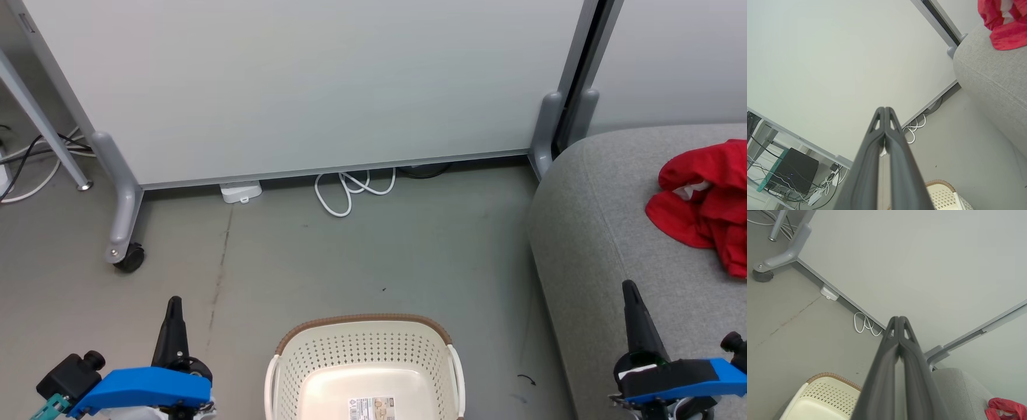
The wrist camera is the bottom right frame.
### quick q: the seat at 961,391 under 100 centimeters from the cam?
Yes.

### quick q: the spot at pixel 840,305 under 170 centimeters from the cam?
Yes.

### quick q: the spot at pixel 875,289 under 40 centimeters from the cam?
No.

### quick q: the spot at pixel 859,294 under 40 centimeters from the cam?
No.

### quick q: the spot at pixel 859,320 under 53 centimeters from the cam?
No.

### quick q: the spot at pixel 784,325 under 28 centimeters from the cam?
No.

